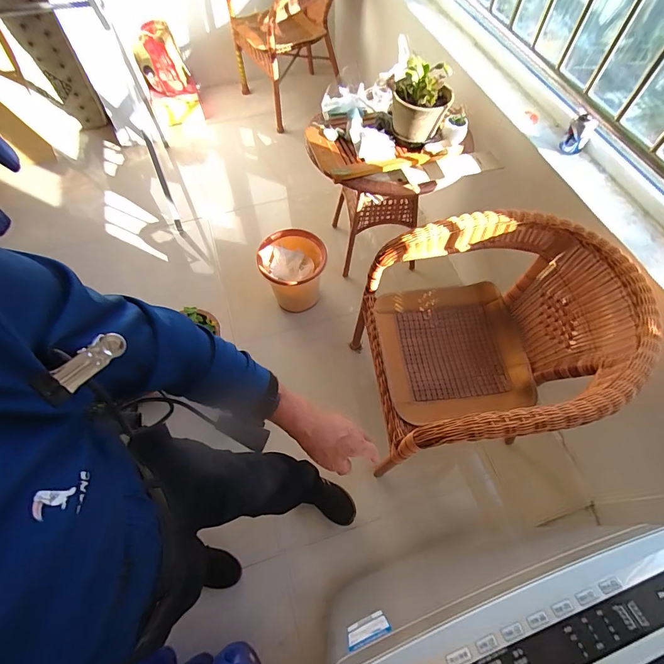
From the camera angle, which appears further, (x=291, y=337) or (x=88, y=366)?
(x=291, y=337)

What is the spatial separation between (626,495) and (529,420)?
0.69 m

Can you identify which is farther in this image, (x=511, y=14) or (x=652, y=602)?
(x=511, y=14)

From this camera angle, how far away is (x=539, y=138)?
3.840 ft

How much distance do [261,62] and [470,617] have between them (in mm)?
2624

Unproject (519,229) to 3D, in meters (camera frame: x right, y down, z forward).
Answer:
(0.508, -0.278, 0.995)

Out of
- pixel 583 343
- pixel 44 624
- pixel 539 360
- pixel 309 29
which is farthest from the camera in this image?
pixel 309 29

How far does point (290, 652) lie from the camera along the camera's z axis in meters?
1.09

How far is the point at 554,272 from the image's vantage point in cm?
100.0

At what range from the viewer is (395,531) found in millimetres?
1236

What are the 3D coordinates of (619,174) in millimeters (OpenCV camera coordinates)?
(808, -442, 1032)

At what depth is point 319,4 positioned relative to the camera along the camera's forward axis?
1879mm

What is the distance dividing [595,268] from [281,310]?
1191mm

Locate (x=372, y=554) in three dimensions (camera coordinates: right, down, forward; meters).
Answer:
(0.131, 0.717, 1.185)

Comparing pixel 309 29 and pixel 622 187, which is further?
pixel 309 29

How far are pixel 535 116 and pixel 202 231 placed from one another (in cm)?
163.7

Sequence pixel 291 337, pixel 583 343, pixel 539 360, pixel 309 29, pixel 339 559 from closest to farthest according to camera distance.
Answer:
pixel 583 343 → pixel 539 360 → pixel 339 559 → pixel 291 337 → pixel 309 29

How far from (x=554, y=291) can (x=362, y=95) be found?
941 millimetres

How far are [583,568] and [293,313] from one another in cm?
138.0

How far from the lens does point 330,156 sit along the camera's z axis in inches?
48.50

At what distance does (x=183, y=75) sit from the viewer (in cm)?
227.4

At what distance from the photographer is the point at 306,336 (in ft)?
5.65

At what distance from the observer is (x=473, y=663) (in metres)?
0.42
